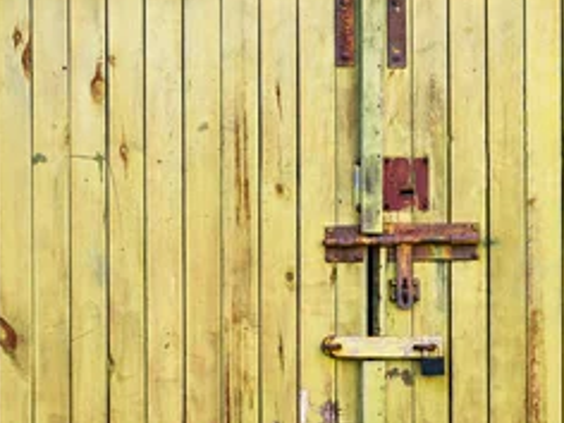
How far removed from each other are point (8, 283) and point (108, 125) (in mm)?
592

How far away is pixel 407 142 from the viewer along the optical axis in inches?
178

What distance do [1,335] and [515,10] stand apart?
1.93 metres

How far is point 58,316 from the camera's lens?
176 inches

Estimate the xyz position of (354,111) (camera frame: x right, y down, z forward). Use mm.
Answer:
(231, -318, 4541)

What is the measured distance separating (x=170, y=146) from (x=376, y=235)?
0.71 meters

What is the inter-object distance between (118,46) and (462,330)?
142 cm

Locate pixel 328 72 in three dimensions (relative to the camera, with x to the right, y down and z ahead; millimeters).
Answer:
(148, -439, 4548)

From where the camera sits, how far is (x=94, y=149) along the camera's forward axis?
4.52 m

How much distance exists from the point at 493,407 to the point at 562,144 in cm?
86

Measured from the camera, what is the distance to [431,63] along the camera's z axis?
14.9 ft

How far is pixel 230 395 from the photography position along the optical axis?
4478 millimetres

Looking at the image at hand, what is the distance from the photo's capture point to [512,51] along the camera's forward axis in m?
4.55

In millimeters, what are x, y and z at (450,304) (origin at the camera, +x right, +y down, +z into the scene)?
(536, 296, 4506)

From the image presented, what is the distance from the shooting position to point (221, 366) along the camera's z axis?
14.7 feet

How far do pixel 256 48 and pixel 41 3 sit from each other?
696 mm

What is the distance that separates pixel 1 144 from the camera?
4506mm

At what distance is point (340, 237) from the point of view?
4.49 m
